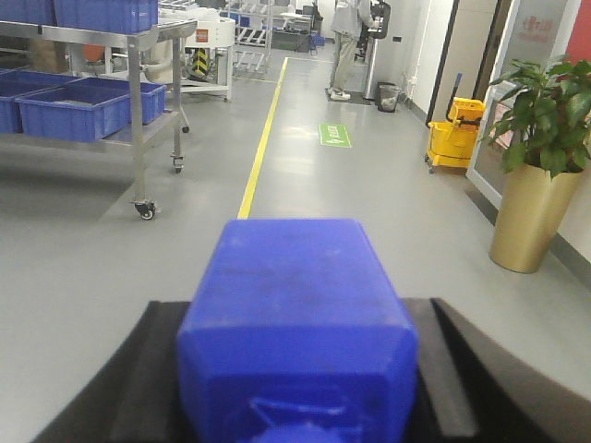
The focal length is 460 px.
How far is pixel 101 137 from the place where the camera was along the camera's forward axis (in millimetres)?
2179

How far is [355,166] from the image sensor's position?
342.4 centimetres

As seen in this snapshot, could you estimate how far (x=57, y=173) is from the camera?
274.1 centimetres

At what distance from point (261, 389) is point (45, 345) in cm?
164.0

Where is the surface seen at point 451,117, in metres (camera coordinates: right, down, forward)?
(1.148, -0.625, 3.283)

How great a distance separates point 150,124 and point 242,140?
4.234 feet

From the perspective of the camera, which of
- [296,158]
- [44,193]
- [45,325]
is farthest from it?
[296,158]

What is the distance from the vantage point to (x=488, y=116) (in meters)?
2.92

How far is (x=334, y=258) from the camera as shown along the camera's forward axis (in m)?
0.10

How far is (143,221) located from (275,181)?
3.184ft

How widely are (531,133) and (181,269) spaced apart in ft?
5.37

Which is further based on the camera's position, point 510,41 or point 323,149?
point 323,149

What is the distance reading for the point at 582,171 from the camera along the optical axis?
1.99 m

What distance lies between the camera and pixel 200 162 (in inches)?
124.30

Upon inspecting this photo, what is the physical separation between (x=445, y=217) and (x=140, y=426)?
9.208 ft

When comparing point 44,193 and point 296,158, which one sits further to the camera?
point 296,158

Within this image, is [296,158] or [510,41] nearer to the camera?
[510,41]

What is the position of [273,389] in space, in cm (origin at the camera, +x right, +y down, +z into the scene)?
(-0.3, 2.9, 7.2)

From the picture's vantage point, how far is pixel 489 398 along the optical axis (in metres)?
0.08

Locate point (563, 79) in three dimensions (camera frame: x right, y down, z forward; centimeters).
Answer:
(117.8, -53.9, 197.8)

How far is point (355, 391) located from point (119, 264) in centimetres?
199.5

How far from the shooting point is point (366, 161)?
3559 millimetres

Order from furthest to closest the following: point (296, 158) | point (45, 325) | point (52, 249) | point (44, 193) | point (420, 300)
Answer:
1. point (296, 158)
2. point (44, 193)
3. point (52, 249)
4. point (45, 325)
5. point (420, 300)
